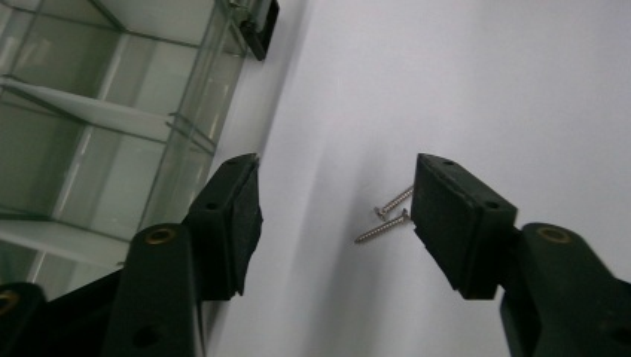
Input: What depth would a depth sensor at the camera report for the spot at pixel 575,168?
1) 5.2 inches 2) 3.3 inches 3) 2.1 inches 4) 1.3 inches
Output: 1) 5.2 inches
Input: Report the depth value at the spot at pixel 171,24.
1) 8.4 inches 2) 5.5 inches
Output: 2) 5.5 inches
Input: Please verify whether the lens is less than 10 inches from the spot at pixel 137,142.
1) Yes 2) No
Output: 1) Yes
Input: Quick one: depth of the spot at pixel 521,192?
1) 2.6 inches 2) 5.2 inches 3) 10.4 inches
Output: 2) 5.2 inches
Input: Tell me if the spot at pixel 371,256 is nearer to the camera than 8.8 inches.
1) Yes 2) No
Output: 1) Yes
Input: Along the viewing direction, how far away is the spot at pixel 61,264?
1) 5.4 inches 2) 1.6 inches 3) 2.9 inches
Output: 1) 5.4 inches
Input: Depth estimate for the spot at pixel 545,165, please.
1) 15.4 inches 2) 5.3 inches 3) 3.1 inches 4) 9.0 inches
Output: 2) 5.3 inches
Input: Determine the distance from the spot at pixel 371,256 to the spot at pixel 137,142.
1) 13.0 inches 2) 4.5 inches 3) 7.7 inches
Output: 2) 4.5 inches
